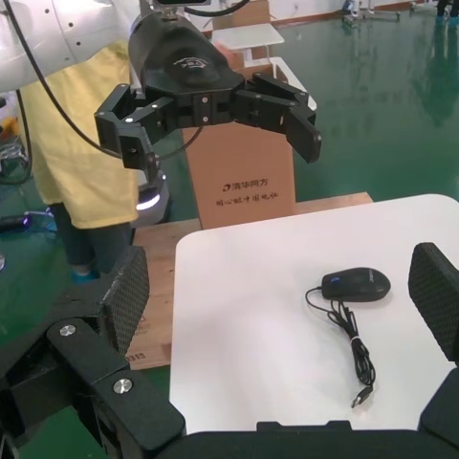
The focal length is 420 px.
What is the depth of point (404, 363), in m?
0.47
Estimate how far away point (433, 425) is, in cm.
7.1
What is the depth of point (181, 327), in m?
0.55
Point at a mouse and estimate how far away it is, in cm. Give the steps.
Location: (359, 284)
Edge pixels: (321, 284), (390, 284)
Span in pixels = 390 - 321 = 69 px
Real span ≈ 9.0 cm
Depth = focal length × real span / span in pixels = 420 × 9.0 / 69 = 54.8 cm
